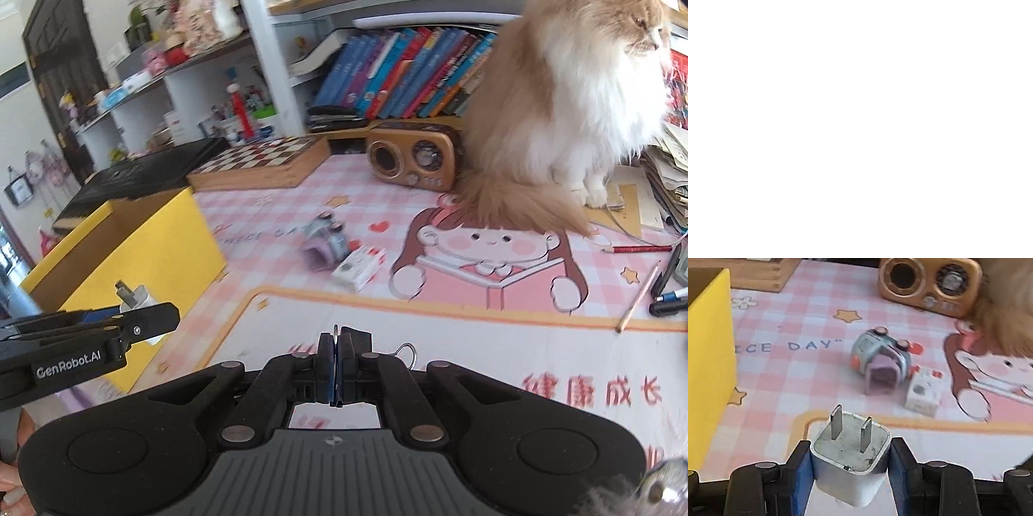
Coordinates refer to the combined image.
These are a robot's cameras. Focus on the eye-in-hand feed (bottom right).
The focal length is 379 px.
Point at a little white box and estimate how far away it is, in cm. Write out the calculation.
Pixel: (925, 393)
Opposite edges: (907, 385), (942, 397)
Apparent span = √((942 − 907)² + (397 − 385)²) = 37 px
Physical span ≈ 3.6 cm
Distance from the camera = focal length × physical span ÷ apparent span = 379 × 3.6 ÷ 37 = 36.9 cm
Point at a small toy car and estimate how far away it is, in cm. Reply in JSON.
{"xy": [882, 357], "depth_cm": 36.0}
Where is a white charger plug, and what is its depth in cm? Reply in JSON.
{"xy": [851, 463], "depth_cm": 13.3}
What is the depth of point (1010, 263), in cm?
47.5
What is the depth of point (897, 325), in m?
0.48
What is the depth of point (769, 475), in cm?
10.4
